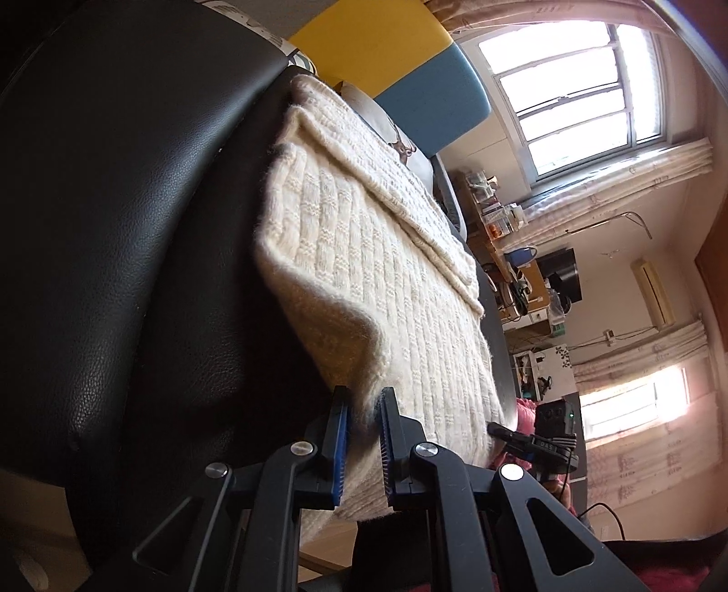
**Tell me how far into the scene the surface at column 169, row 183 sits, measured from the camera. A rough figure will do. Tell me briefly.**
About 12 centimeters from the camera.

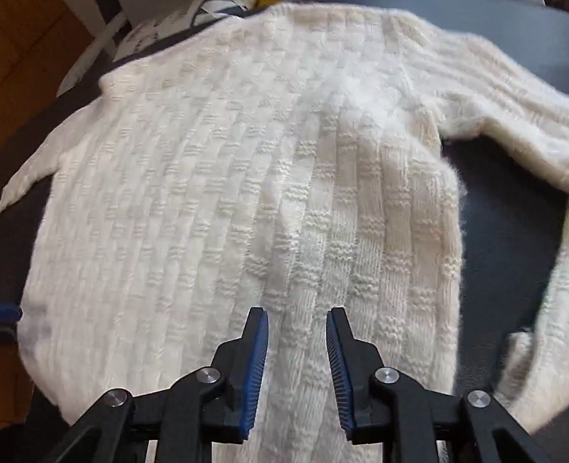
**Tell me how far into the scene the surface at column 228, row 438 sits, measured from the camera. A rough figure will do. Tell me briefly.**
About 7 centimeters from the camera.

